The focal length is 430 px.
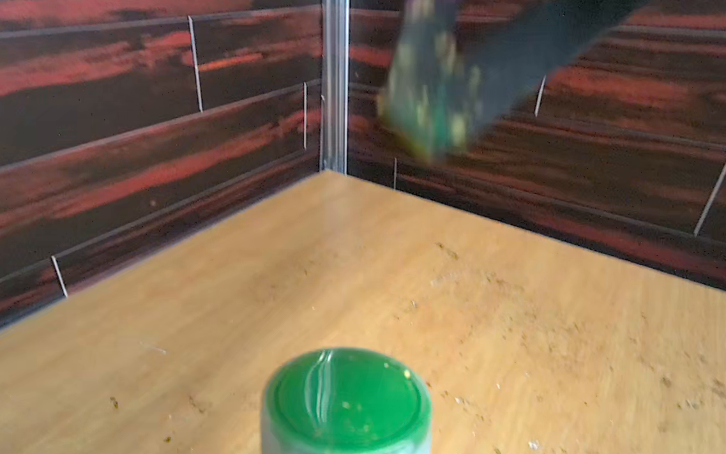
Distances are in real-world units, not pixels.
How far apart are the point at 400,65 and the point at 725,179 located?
61.3 centimetres

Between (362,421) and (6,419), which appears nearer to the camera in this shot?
(362,421)

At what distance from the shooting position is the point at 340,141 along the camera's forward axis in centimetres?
83.2

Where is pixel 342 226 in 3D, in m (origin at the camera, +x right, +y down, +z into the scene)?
(-0.032, 0.001, 0.644)

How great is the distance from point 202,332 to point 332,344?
0.14m

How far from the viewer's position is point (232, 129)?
639 mm

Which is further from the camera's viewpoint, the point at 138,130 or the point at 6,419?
the point at 138,130

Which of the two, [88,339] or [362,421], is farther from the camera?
[88,339]

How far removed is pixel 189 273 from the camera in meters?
0.52

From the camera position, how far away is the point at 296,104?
75.1 cm

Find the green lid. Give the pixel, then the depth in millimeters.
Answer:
(346, 407), 77 millimeters

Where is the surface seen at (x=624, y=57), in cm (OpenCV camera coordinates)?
(31.8, -19.4, 55.8)

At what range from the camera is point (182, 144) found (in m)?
0.57

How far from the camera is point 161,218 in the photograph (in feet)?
1.90

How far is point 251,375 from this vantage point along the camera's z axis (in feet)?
1.29

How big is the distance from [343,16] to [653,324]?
0.61m

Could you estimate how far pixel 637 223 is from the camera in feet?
2.00

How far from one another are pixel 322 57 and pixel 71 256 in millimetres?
504
